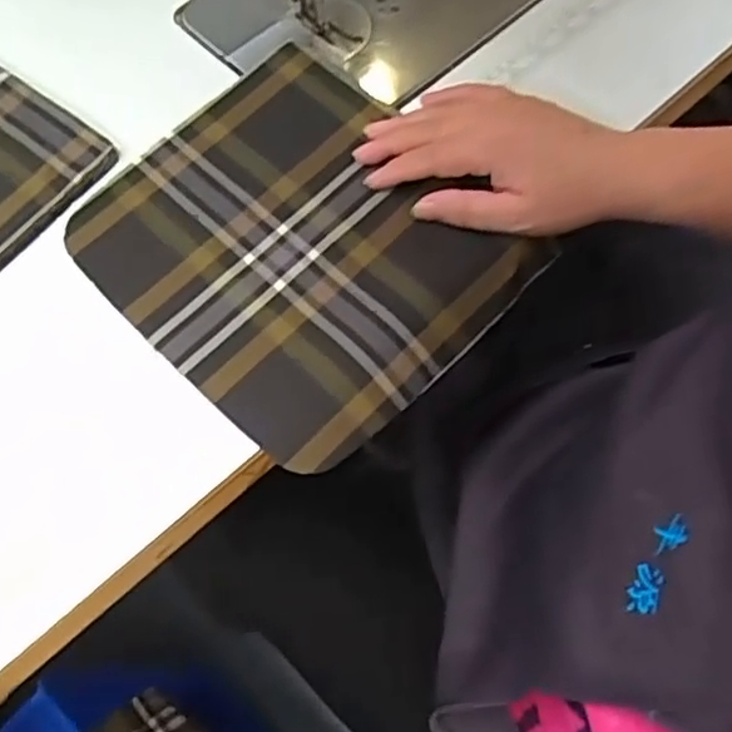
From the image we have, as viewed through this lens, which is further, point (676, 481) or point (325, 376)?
point (325, 376)

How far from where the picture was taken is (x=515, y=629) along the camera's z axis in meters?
0.387

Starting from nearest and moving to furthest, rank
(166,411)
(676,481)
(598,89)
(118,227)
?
(676,481), (166,411), (118,227), (598,89)

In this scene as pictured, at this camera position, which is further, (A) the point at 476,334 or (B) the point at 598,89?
(B) the point at 598,89

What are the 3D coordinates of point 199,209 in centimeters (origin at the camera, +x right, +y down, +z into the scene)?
(-10.6, -9.9, 47.8)

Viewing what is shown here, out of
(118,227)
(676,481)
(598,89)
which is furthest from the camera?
(598,89)

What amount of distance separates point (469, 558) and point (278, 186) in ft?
0.868

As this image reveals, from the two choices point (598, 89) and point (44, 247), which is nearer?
point (44, 247)

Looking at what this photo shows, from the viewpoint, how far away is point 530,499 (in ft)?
1.642

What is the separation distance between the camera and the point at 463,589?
18.95 inches

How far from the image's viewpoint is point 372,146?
0.493m

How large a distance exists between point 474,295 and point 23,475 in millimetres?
285

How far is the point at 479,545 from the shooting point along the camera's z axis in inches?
19.32

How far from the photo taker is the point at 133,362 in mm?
443

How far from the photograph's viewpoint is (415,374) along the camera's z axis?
454 millimetres

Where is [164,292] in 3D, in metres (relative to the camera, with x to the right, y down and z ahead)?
(-0.124, -0.045, 0.458)

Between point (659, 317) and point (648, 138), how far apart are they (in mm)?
150

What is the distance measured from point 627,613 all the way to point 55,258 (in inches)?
14.56

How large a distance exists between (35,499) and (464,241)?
295 mm

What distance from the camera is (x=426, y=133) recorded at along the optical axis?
474 millimetres

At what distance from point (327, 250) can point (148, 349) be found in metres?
0.125

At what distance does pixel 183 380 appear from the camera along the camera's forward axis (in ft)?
1.429

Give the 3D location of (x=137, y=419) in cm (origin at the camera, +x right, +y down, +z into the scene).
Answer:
(-13.4, 3.1, 43.3)
